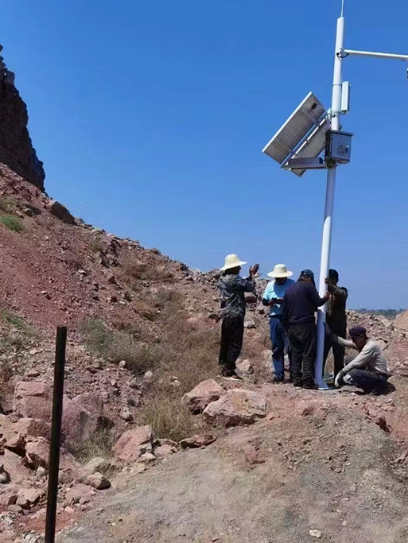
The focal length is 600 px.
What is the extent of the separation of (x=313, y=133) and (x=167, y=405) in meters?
3.36

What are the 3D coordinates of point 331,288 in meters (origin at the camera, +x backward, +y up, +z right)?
(-6.66, -0.19, 1.44)

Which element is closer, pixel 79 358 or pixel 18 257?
pixel 79 358

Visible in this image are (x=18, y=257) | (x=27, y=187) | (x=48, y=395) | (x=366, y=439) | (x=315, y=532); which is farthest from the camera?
(x=27, y=187)

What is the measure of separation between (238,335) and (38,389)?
7.87ft

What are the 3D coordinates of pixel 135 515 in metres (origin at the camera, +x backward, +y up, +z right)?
(-4.70, -1.94, -0.54)

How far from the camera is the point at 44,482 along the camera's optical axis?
5344 millimetres

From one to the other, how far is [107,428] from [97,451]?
586 mm

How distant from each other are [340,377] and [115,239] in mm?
9737

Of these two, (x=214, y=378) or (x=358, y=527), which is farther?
(x=214, y=378)

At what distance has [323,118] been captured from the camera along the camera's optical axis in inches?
256

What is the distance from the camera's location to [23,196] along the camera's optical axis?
40.8ft

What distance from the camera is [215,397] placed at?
20.5 feet

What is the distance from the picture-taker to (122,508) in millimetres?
4807

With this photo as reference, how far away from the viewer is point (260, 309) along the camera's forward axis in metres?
12.7

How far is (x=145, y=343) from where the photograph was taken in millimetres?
9425

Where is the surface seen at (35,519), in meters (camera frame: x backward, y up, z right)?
(-4.80, -2.00, -1.35)

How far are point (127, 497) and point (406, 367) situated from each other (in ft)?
13.2

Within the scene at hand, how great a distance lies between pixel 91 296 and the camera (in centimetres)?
1047

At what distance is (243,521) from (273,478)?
505mm

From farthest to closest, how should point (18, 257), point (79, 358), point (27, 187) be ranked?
point (27, 187), point (18, 257), point (79, 358)

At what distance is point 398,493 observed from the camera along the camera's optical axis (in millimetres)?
4734

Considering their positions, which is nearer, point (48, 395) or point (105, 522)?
point (105, 522)
